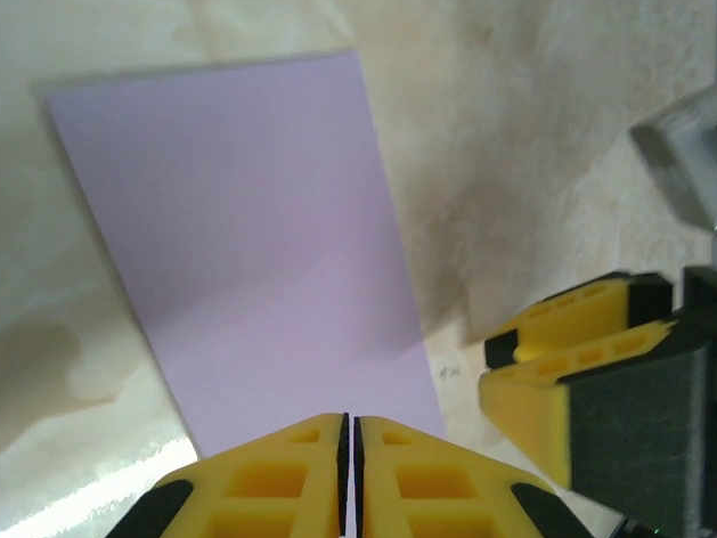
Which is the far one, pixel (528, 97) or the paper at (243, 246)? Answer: pixel (528, 97)
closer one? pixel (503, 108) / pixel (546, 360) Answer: pixel (546, 360)
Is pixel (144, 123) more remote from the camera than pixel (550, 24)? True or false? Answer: False
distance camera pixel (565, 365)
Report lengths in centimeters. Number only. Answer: 14.3
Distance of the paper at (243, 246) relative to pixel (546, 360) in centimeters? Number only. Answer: 10.5
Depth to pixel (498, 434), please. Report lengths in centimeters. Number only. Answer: 23.5
